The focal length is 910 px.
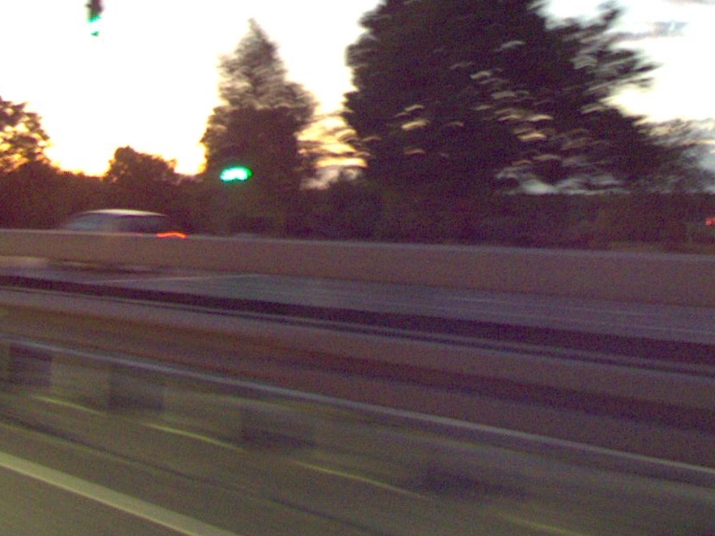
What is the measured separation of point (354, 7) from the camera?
2925 centimetres

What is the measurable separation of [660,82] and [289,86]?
11.6 metres

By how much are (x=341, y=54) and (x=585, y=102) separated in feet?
29.2

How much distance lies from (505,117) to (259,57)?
29.9 feet

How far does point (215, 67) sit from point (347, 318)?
757 inches

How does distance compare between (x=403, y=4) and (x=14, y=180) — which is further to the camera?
(x=14, y=180)

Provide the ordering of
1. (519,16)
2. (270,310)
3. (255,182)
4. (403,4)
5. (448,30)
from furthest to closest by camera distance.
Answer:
(255,182) > (403,4) > (519,16) > (448,30) > (270,310)

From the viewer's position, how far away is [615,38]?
28.2 metres

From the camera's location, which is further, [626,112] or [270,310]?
[626,112]

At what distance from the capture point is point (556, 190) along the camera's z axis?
27.9 metres

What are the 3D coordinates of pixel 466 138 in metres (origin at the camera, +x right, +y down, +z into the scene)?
(2.94, -3.35, 23.95)

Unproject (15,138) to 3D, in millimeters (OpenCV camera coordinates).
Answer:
(-26238, -9690, 69824)

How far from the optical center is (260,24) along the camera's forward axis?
30642mm

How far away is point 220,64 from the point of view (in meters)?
29.5

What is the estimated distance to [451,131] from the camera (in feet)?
79.3

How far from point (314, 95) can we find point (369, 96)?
17.4 feet

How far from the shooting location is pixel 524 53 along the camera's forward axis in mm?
26490

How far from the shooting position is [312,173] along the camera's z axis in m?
29.4

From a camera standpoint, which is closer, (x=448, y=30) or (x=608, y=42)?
(x=448, y=30)

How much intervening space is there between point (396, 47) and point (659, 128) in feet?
26.5

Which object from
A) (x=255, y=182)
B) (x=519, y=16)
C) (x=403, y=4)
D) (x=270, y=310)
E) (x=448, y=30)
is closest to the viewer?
(x=270, y=310)

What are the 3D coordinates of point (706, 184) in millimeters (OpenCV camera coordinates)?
(28703, -6616, 73446)

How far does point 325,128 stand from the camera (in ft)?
102
